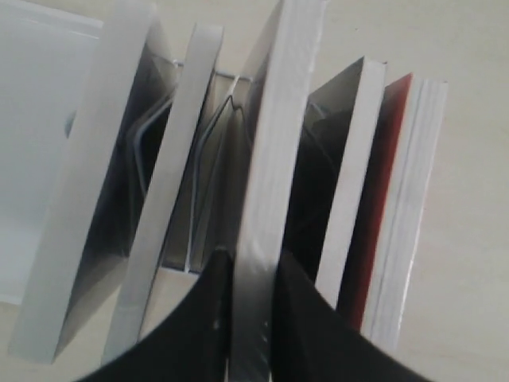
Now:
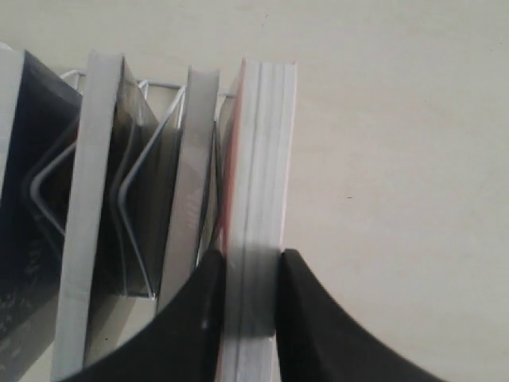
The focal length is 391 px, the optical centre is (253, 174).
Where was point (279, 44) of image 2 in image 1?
[367, 52]
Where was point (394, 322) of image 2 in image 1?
[451, 336]
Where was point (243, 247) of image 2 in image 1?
moved
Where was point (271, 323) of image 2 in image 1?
on the gripper
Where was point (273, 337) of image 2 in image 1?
on the gripper
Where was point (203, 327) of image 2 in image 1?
on the gripper
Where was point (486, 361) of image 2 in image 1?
out of view
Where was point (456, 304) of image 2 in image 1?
out of view
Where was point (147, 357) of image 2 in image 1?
on the gripper
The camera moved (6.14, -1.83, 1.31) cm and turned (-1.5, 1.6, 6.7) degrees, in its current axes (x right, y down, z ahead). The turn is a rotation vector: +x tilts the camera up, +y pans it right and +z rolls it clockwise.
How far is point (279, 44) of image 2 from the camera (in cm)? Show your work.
In image 1: (367, 52)
Lens distortion: small
Without the rotation = (367, 52) rotated by (1.5, -1.6, -6.7) degrees = (341, 30)
Disparity in x = 341 - 279 = 62 px
Pixels from centre = 341 - 253 = 88 px
Depth = (focal length * move right - pixels from centre * move ahead) / disparity = (391 * 6.14 - 88 * 1.31) / 62 = (2400.74 - 115.28) / 62 = 2285.46 / 62 = 36.9 cm
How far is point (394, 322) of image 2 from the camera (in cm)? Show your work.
In image 1: (451, 336)
Lens distortion: small
Without the rotation = (451, 336) rotated by (1.5, -1.6, -6.7) degrees = (452, 299)
Disparity in x = 452 - 394 = 58 px
Pixels from centre = 452 - 253 = 199 px
Depth = (focal length * move right - pixels from centre * move ahead) / disparity = (391 * 6.14 - 199 * 1.31) / 58 = (2400.74 - 260.69) / 58 = 2140.05 / 58 = 36.9 cm
